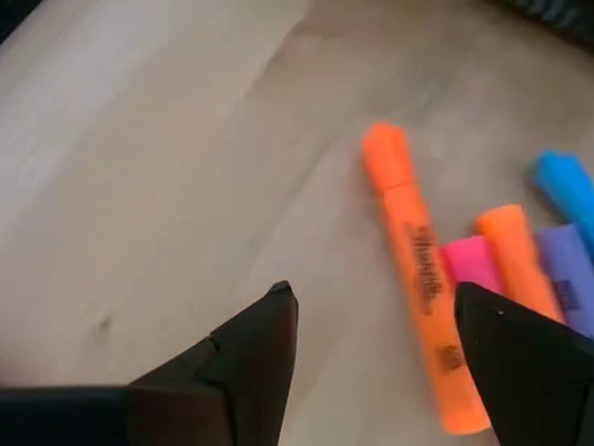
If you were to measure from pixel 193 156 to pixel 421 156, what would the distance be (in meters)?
0.099

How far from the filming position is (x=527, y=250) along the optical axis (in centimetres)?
14.1

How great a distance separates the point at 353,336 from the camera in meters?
0.155

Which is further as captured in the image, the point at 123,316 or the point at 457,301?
the point at 123,316

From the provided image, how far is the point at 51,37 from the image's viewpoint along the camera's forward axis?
7.89 inches

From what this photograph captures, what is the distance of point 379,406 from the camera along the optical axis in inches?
5.83

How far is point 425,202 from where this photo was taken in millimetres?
165

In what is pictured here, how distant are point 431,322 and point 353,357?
34mm

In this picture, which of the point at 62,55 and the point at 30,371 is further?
the point at 62,55

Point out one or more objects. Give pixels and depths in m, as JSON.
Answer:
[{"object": "orange marker", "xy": [413, 259], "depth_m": 0.144}]

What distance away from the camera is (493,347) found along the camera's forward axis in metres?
0.081

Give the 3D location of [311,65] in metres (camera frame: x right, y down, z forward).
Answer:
(0.007, -0.073, 0.187)

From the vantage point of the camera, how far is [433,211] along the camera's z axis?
0.164m

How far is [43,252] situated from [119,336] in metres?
0.049

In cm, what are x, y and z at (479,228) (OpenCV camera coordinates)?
(7.3, 0.2, 15.3)

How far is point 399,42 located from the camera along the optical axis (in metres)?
0.185

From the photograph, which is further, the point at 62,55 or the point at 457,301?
the point at 62,55

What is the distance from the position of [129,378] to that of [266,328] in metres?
0.107
